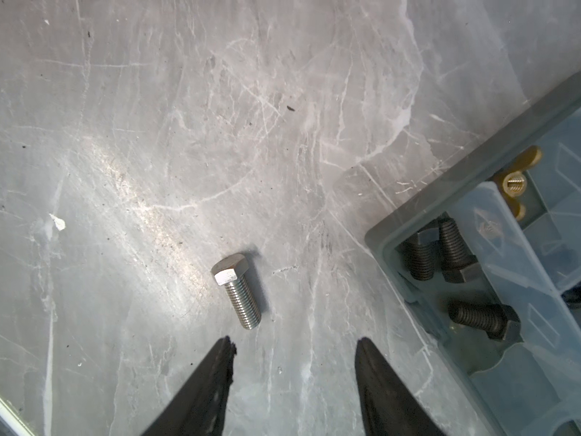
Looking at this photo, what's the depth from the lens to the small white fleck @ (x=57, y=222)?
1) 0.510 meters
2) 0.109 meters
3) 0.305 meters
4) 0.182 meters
4) 0.182 meters
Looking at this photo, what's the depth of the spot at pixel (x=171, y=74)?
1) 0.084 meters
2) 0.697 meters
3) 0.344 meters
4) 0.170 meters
4) 0.170 meters
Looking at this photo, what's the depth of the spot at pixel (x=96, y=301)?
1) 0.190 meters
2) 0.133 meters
1) 0.190 meters
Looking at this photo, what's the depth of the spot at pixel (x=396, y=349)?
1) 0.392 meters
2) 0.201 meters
2) 0.201 meters
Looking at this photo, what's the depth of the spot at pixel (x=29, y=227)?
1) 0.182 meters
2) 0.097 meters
1) 0.182 meters
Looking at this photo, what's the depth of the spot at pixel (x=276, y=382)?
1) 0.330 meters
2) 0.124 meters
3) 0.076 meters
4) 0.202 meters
4) 0.202 meters
